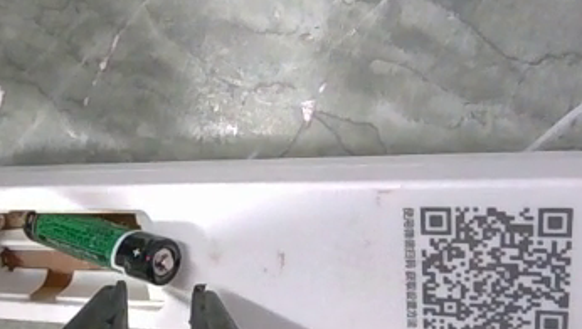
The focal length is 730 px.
How far away from the viewer does the remote control at <335, 255> sit?
A. 0.25 m
B. 0.14 m
C. 0.45 m
Answer: B.
Along the viewing direction, how far away is the green battery at <89, 240>?
A. 0.74 m
B. 0.07 m
C. 0.15 m
D. 0.34 m
Answer: C.
Please report the distance between the lens and the spot at <244, 151>.
A. 0.34 m
B. 0.17 m
C. 0.70 m
Answer: B.
distance from camera to the spot at <424, 205>?
A. 0.05 m
B. 0.08 m
C. 0.23 m
D. 0.14 m
Answer: D.
is the camera less than 0.076 m away from the spot at <241, 316>
A. No
B. Yes
Answer: A.
